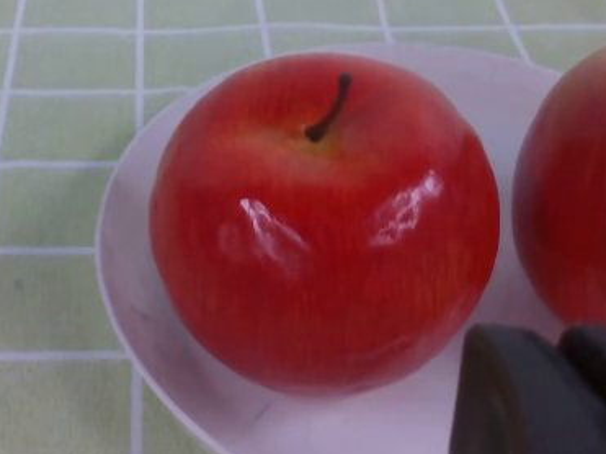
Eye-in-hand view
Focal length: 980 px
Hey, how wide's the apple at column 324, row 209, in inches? 3.1
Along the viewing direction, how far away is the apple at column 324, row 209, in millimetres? 207
